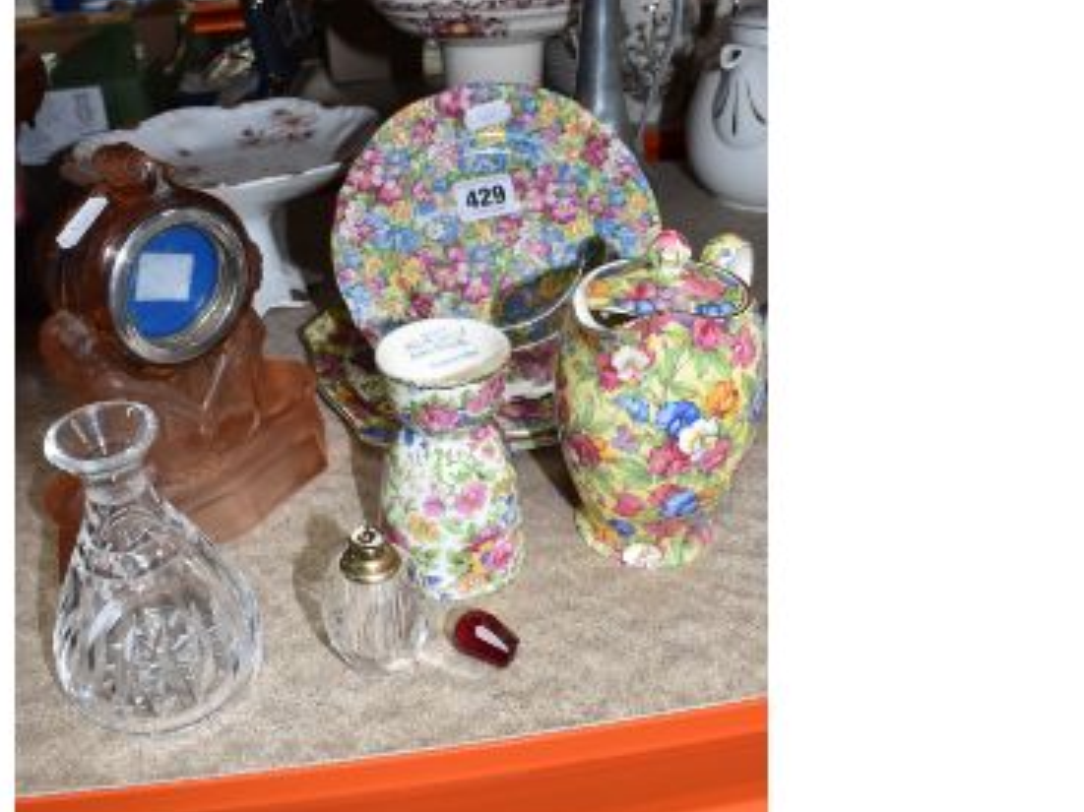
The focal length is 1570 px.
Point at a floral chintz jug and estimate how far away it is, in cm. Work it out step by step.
Position in the image: (660, 397)
Edges: (630, 565), (683, 240)
Span in the image = √((683 - 630)² + (565 - 240)²) = 329 px
True span ≈ 18.2 cm
Distance = focal length · true span / span in the image = 1570 · 18.2 / 329 = 86.9 cm
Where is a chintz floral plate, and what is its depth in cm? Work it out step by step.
Position in the image: (479, 205)
Edges: (332, 258), (627, 152)
Span in the image = √((627 - 332)² + (258 - 152)²) = 313 px
True span ≈ 22.0 cm
Distance = focal length · true span / span in the image = 1570 · 22.0 / 313 = 110.4 cm
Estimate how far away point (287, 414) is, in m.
1.031
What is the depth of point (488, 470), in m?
0.893
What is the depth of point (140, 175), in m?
0.912
